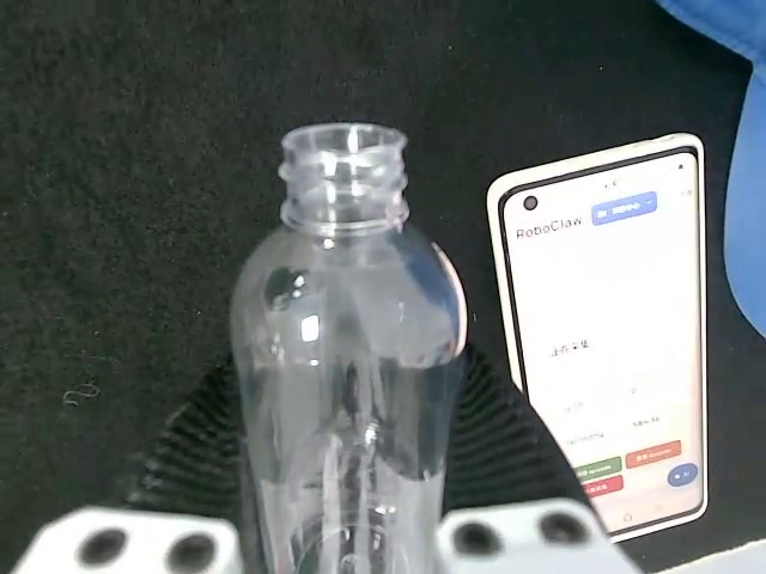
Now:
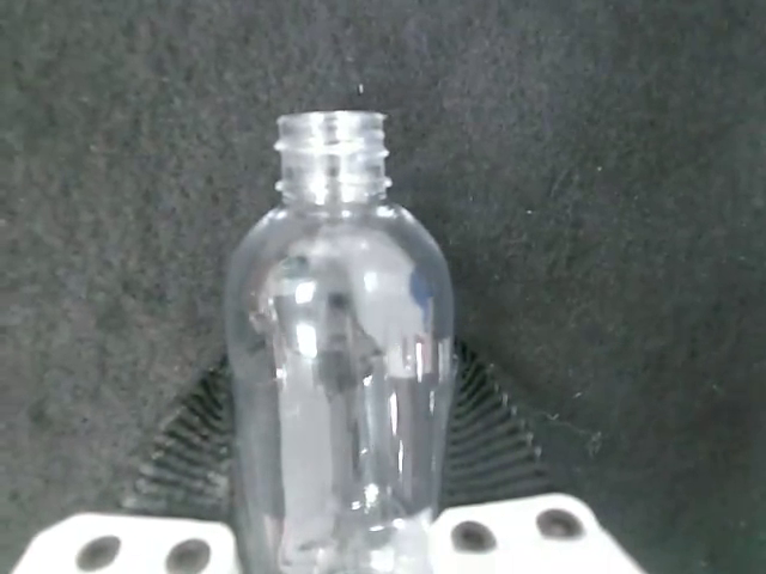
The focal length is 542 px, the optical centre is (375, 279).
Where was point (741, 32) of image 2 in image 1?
[116, 62]
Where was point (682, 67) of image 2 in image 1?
[79, 94]
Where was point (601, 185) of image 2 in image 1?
[51, 185]
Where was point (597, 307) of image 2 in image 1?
[84, 269]
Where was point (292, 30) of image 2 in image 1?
out of view
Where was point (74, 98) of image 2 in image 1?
out of view
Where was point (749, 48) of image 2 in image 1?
[127, 72]
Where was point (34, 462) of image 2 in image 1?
out of view
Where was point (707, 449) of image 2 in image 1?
[208, 352]
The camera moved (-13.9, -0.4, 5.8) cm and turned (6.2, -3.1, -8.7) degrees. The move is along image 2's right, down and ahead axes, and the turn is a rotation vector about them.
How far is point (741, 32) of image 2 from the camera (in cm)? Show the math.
Match in image 1: (116, 62)
Lens distortion: small
Without the rotation = (116, 62) rotated by (-6.2, 3.1, 8.7) degrees = (189, 99)
Shift in x = 189 − 741 = -552 px
Pixels from centre = 189 − 375 = -186 px
Depth = (focal length × move right − pixels from centre × move ahead) / shift = (542 × (-13.9) − (-186) × 5.8) / (-552) = (-7533.8 − (-1078.8)) / (-552) = -6455 / (-552) = 11.7 cm
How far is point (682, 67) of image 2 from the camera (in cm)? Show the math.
Match in image 1: (79, 94)
Lens distortion: small
Without the rotation = (79, 94) rotated by (-6.2, 3.1, 8.7) degrees = (150, 124)
Shift in x = 150 − 682 = -532 px
Pixels from centre = 150 − 375 = -225 px
Depth = (focal length × move right − pixels from centre × move ahead) / shift = (542 × (-13.9) − (-225) × 5.8) / (-532) = (-7533.8 − (-1305)) / (-532) = -6228.8 / (-532) = 11.7 cm
